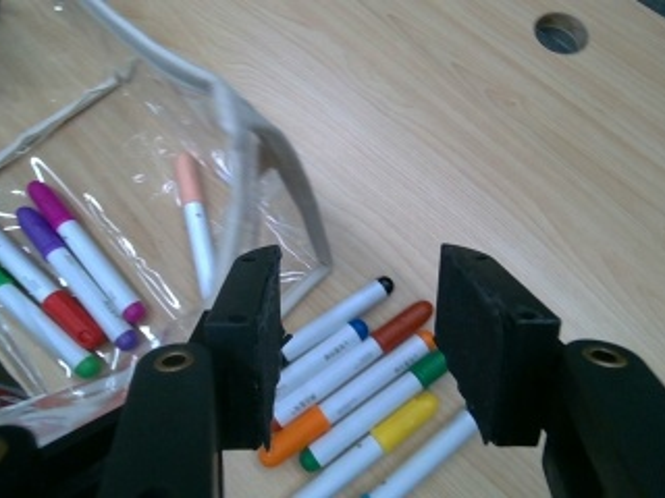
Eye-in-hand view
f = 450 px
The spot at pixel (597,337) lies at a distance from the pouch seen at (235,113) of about 307 millimeters.
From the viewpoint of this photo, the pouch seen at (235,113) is 124 millimeters away.
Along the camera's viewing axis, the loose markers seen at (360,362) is 293 millimeters out.
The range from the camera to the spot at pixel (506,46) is 405 millimeters.
